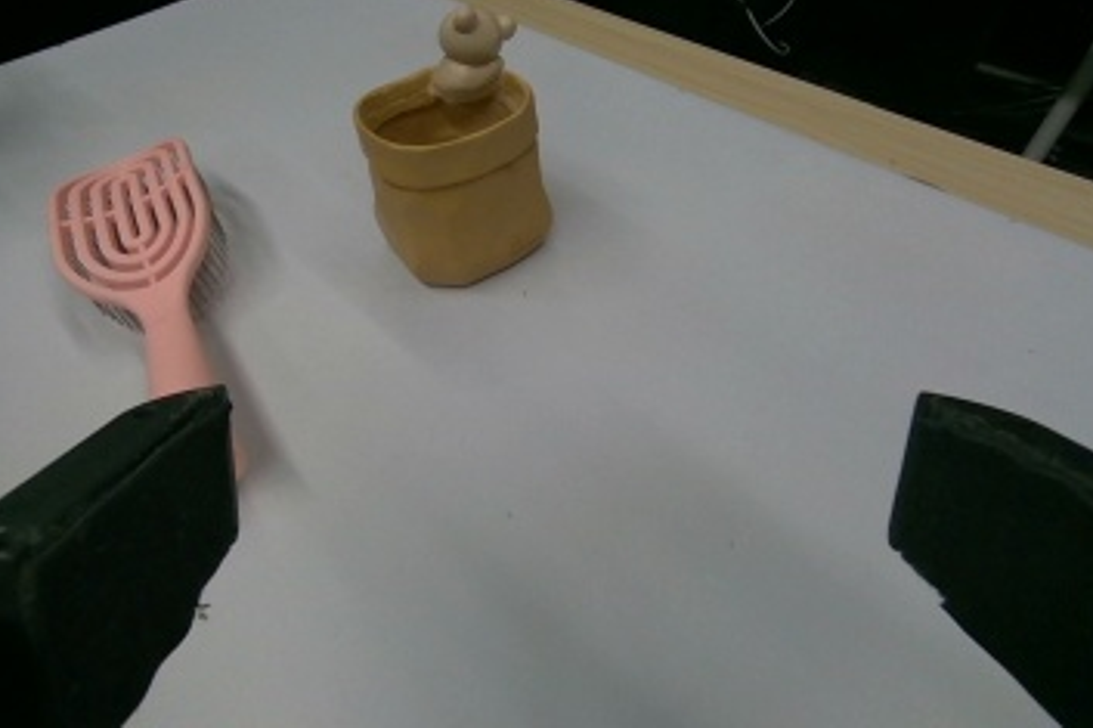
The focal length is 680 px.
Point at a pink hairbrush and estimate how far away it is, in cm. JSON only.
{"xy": [128, 209], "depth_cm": 32.7}
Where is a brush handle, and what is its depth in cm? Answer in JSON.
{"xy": [184, 373], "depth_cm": 26.0}
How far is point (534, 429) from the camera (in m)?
0.268
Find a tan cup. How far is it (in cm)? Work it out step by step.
Location: (465, 215)
Edge pixels: (377, 192), (537, 156)
Apparent size = sqrt((537 - 377)^2 + (192 - 156)^2) = 164 px
Actual size ≈ 7.2 cm
Distance from the camera = focal length * actual size / apparent size = 680 * 7.2 / 164 = 29.9 cm
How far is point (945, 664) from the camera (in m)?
0.201
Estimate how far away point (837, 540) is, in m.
0.229
